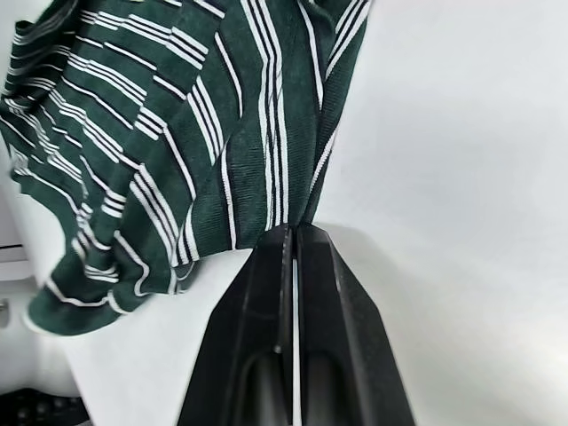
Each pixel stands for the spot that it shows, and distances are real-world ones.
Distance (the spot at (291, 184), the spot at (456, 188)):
52 mm
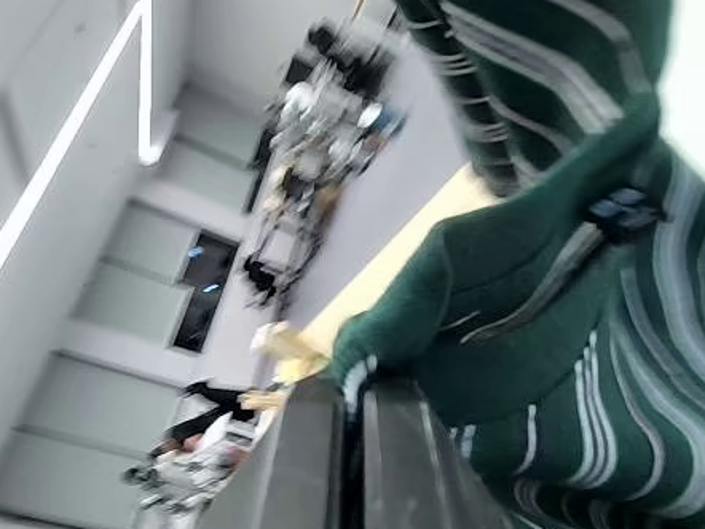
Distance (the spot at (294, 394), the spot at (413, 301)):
27 mm
